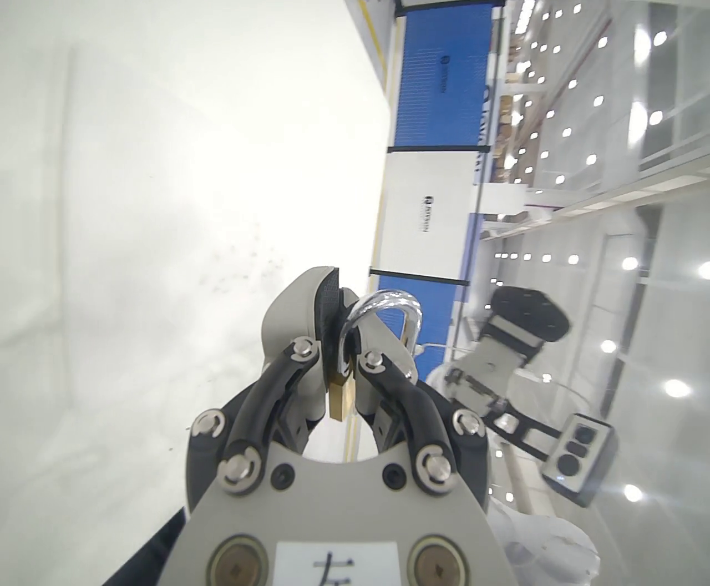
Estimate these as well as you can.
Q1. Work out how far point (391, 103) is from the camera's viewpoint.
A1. 2828 millimeters

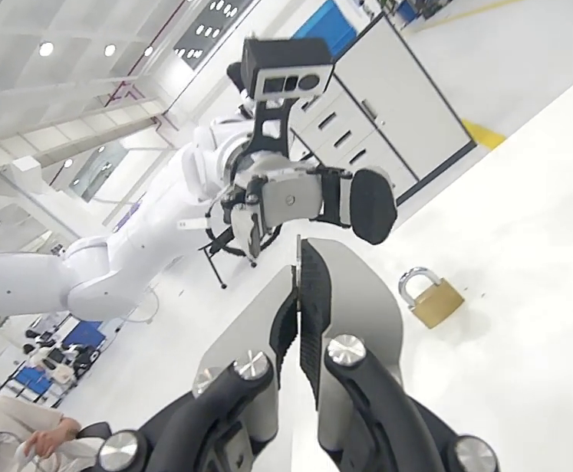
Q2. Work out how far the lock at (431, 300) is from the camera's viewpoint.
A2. 351 millimeters

